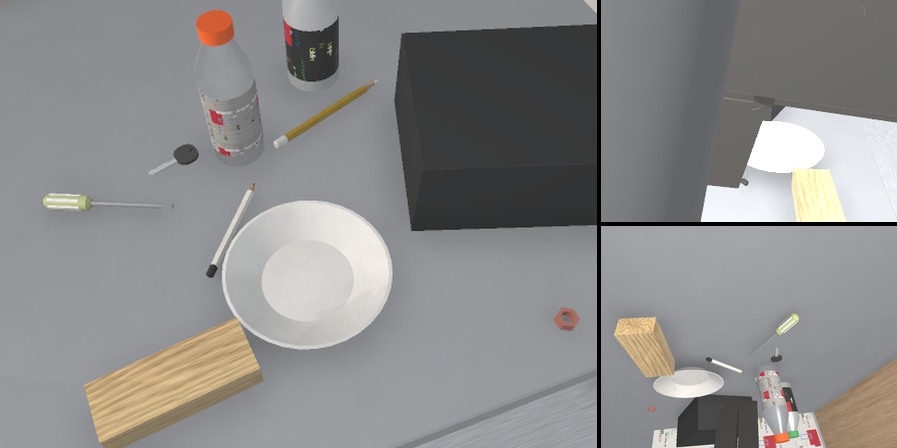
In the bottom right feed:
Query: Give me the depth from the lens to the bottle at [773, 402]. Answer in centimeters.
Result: 39.8
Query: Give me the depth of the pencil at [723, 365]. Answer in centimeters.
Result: 40.6
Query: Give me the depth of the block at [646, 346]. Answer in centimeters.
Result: 28.0
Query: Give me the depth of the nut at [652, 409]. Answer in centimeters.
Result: 54.4
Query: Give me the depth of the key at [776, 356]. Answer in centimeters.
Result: 41.7
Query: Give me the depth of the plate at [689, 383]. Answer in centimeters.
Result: 45.5
